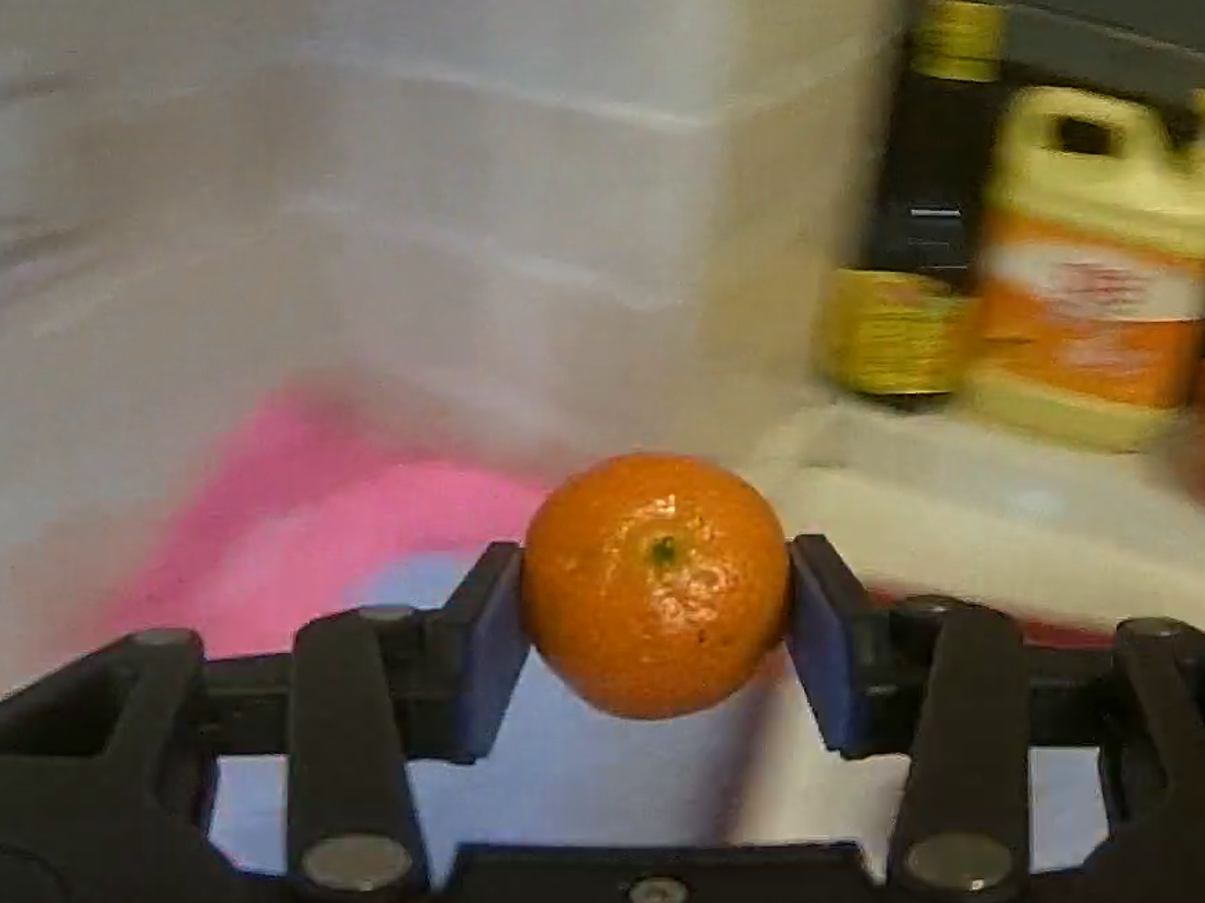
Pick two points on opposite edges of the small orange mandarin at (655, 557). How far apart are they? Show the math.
Actual size ≈ 3.7 cm
Opposite edges: (655, 454), (655, 720)
Size in pixels = 720 - 454 = 266 px
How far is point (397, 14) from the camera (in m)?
0.43
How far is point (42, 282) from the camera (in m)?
0.34
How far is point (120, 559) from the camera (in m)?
0.41
